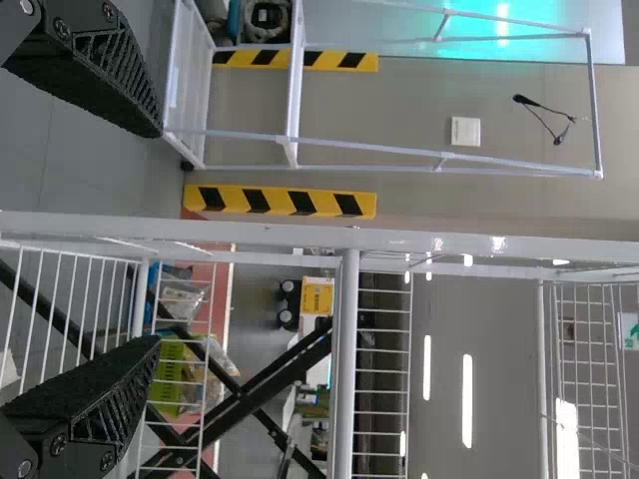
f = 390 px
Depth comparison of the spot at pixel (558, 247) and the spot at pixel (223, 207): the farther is the spot at pixel (223, 207).
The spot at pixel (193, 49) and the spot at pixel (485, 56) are 1.24 m apart.
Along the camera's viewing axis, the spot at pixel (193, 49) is 1.57 m out.
